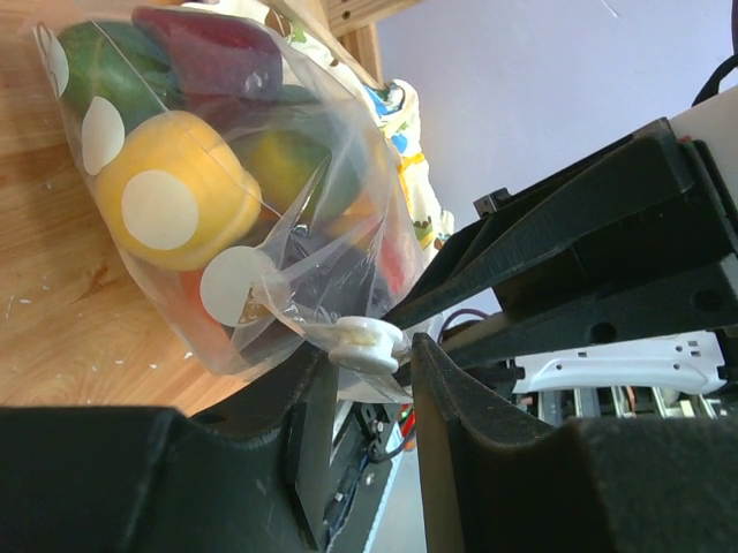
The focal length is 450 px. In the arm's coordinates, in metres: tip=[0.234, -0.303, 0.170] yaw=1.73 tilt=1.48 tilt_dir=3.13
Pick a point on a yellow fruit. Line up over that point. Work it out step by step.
Yellow fruit: pixel (178, 198)
Going straight down, the gripper lands at: (373, 336)
Gap right in the image ~ -0.037 m
Gap up in the image ~ 0.056 m
Image right, in the arm's axes = (cos(yaw), sin(yaw)) = (cos(1.73), sin(1.73)) = (-0.159, 0.987)
Image up, in the arm's axes = (-sin(yaw), cos(yaw)) = (-0.987, -0.159)
Move = gap right * image right + gap up * image up = -0.037 * (-0.159, 0.987) + 0.056 * (-0.987, -0.159) = (-0.049, -0.045) m
Target = tip + move = (0.234, -0.303) + (-0.049, -0.045) = (0.185, -0.348) m
Distance to move = sqrt((-0.049)**2 + (-0.045)**2) = 0.067 m
Lined up to begin with (within 0.02 m)? 0.067 >= 0.02, so no
